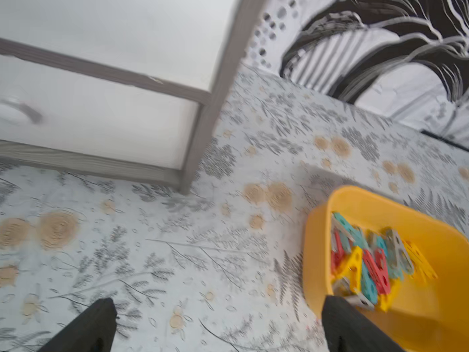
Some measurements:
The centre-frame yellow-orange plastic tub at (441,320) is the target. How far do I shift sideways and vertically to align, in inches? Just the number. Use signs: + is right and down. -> (+12.9, +9.0)
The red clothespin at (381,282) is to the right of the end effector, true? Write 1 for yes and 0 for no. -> 1
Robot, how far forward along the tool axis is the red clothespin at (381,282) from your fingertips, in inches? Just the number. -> 5.7
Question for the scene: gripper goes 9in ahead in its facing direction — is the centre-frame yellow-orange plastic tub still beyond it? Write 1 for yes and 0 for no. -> 0
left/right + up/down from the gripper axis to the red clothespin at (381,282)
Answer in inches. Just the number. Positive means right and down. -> (+8.8, +6.4)
